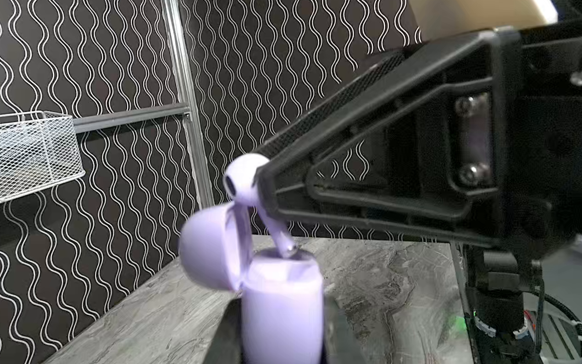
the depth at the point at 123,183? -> Depth: 79.8 cm.
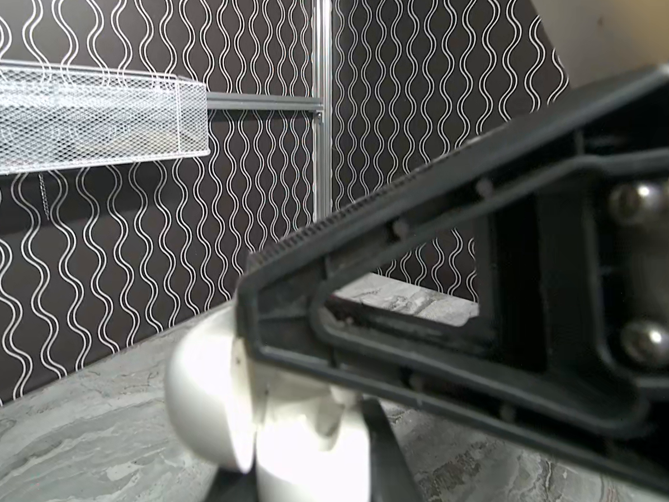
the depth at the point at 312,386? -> Depth: 8.1 cm.
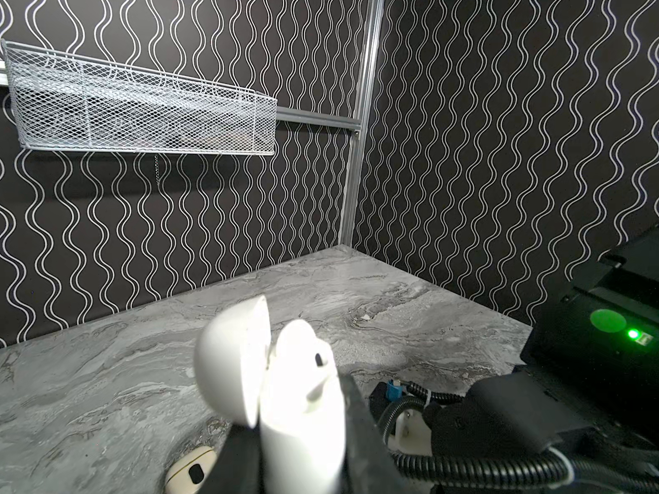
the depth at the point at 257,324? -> Depth: 7.7 cm.
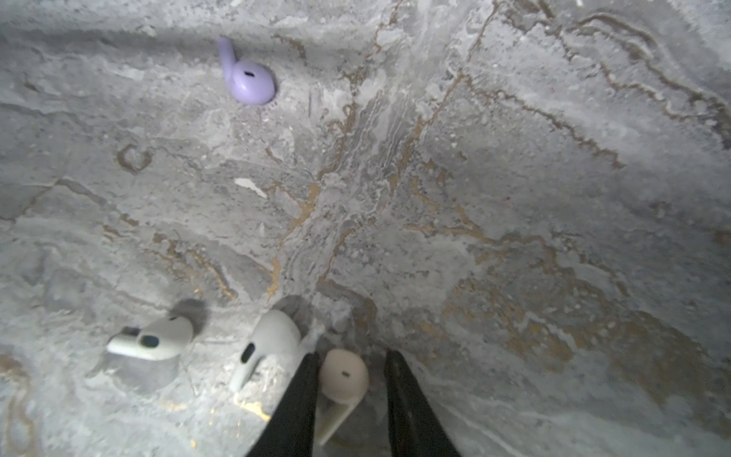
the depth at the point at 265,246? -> Depth: 10.3 cm.
